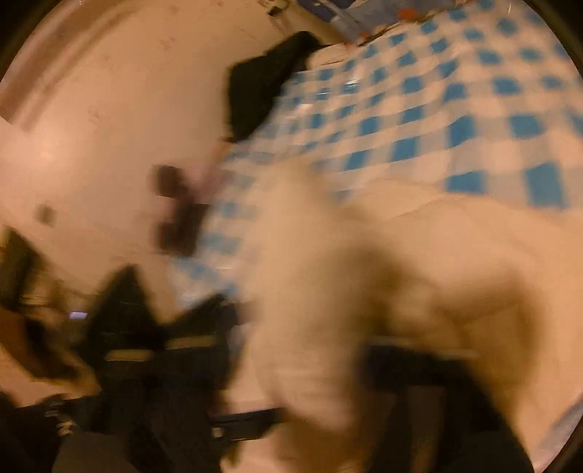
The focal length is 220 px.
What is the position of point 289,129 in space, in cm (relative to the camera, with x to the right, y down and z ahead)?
(-1.1, -39.9, 70.9)

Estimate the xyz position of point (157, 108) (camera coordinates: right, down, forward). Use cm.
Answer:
(-61.7, -62.1, 74.7)

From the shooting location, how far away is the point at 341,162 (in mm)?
445

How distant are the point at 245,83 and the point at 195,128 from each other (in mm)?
304

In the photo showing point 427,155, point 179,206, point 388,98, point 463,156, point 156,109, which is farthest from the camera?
point 156,109

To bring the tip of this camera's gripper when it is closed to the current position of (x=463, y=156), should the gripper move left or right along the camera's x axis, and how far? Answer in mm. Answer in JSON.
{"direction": "right", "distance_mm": 238}

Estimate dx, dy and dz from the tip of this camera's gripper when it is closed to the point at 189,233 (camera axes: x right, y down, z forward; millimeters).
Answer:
(-317, -70, 509)

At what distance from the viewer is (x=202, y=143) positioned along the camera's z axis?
89.3 centimetres

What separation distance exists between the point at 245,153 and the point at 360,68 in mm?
517

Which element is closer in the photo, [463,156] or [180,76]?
[463,156]

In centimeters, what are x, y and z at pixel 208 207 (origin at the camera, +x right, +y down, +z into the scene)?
(-26.8, -11.5, 67.5)

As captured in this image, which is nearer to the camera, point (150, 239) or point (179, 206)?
point (179, 206)

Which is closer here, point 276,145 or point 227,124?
point 276,145

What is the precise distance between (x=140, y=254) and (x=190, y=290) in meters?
0.369

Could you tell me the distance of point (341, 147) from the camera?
18.42 inches

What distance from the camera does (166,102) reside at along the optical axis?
0.763 m

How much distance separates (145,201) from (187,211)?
0.368 meters

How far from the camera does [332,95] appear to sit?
60.6cm

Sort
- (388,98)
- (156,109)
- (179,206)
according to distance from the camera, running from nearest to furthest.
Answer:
(388,98) → (179,206) → (156,109)

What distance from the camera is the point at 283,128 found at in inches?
28.53

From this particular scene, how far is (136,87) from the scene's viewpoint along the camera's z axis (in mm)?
663

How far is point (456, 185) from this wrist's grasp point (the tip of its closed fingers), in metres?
0.260

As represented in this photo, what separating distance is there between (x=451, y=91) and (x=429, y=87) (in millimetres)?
66

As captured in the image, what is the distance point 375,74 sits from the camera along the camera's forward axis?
19.14 inches

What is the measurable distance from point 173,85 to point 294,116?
0.651m

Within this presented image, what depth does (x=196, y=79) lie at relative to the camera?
0.800 m
